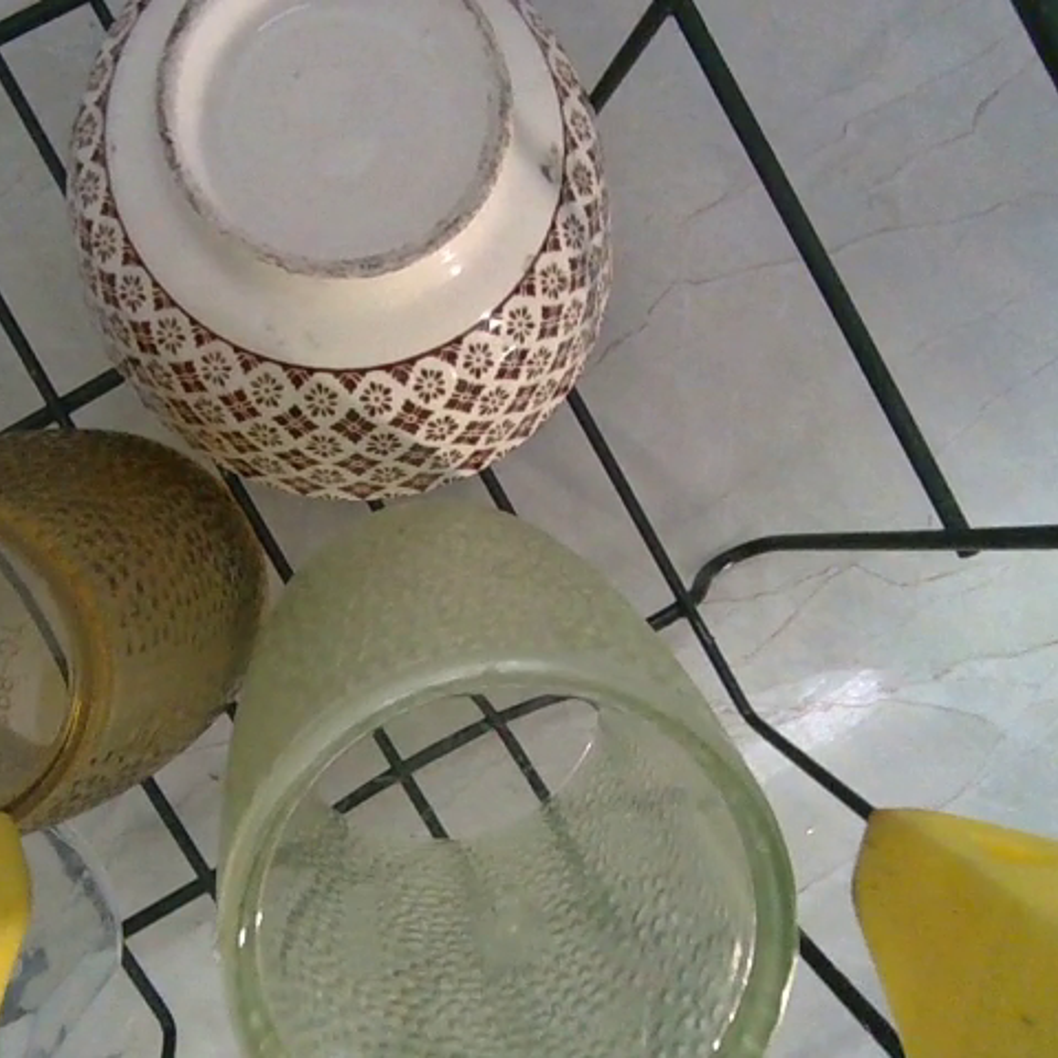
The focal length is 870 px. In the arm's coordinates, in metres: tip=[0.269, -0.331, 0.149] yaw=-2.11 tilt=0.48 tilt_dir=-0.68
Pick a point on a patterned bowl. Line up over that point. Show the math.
Patterned bowl: pixel (340, 203)
Going straight down, the gripper lands at: (398, 679)
Offset right in the image ≈ -0.012 m
Offset up in the image ≈ 0.085 m
Image right, in the arm's axes = (cos(yaw), sin(yaw)) = (cos(-2.11), sin(-2.11)) = (-0.513, -0.858)
Image up, in the arm's axes = (-sin(yaw), cos(yaw)) = (0.858, -0.513)
Move = offset right × image right + offset up × image up = -0.012 × (-0.513, -0.858) + 0.085 × (0.858, -0.513) = (0.079, -0.033) m
Goal = tip + move = (0.269, -0.331) + (0.079, -0.033) = (0.348, -0.364) m
Length of the move = √(0.079² + (-0.033)²) = 0.086 m
Lined up before the move (within 0.02 m)? 0.086 ≥ 0.02, so no
